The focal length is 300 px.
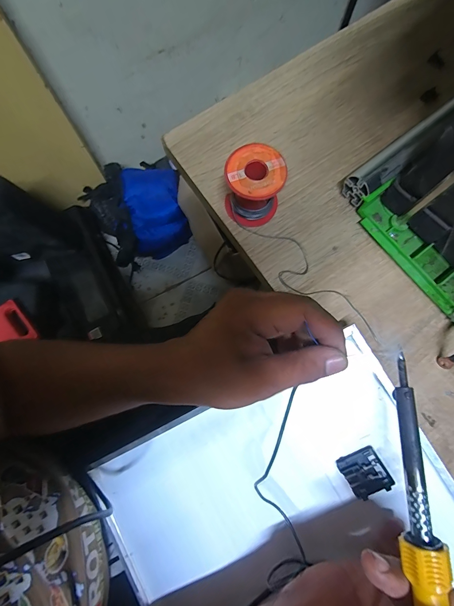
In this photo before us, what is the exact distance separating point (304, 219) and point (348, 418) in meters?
0.195

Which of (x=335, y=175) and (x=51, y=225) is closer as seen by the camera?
(x=335, y=175)

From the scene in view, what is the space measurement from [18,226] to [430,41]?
2.762 ft

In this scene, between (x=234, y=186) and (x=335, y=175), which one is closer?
(x=234, y=186)

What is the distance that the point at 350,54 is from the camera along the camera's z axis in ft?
1.117

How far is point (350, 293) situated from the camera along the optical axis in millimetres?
287

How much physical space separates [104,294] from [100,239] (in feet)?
0.605

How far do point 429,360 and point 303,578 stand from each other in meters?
0.211

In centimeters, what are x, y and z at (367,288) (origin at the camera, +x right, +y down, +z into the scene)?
(13.7, -1.4, 28.8)

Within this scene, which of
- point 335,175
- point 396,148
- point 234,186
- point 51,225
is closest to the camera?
point 234,186

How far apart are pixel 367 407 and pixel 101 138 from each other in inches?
39.12

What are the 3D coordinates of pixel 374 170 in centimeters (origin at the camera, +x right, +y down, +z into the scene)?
(13.7, -12.3, 27.3)

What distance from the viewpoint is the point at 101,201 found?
0.966m

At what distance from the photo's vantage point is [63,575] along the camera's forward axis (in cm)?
26.8

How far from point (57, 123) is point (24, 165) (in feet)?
0.515

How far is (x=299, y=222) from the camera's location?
0.988ft

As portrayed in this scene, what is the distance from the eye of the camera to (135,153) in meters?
0.974

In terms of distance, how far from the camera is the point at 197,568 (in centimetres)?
31.3

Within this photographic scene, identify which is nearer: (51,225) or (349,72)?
(349,72)

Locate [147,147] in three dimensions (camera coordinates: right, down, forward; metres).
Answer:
(-0.261, -0.513, 0.975)

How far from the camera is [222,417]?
11.96 inches

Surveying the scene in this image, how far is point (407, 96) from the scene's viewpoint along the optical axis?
0.323 metres

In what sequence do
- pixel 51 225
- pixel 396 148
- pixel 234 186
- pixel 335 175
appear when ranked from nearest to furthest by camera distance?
pixel 234 186 < pixel 396 148 < pixel 335 175 < pixel 51 225
